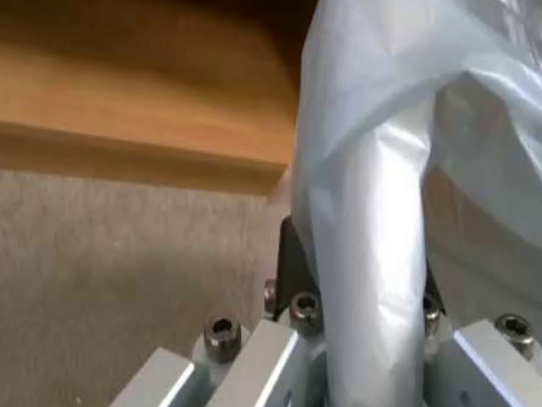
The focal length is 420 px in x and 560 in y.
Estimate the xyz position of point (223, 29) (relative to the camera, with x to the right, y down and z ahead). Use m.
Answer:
(-0.063, -0.177, 0.573)

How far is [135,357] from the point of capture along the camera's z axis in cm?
41.8

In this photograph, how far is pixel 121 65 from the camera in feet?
1.55

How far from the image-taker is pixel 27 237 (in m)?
0.43

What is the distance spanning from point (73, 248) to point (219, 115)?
189 millimetres

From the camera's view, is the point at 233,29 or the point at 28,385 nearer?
the point at 28,385

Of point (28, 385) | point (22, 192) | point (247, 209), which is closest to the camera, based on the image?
point (28, 385)

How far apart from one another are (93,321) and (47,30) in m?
0.23

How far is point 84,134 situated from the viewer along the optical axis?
0.42 metres

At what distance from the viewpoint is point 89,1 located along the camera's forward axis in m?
0.50

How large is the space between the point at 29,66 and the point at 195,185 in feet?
0.63

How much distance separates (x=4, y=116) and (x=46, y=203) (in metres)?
0.08

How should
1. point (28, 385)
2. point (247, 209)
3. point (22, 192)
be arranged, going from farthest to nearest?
point (247, 209) > point (22, 192) > point (28, 385)

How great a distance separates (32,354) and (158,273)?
0.13 m

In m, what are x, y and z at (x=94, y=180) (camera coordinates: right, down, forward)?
(-0.194, -0.019, 0.479)

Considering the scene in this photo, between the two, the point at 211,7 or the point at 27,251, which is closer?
the point at 27,251

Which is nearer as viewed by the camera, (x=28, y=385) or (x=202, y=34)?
(x=28, y=385)

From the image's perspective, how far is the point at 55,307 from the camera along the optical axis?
0.41 m

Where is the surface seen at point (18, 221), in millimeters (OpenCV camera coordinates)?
(-247, 13, 429)

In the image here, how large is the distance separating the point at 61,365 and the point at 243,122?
0.27 meters

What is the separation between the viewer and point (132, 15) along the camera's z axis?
514mm

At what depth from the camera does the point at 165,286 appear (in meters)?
0.46

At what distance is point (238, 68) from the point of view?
55.0 centimetres
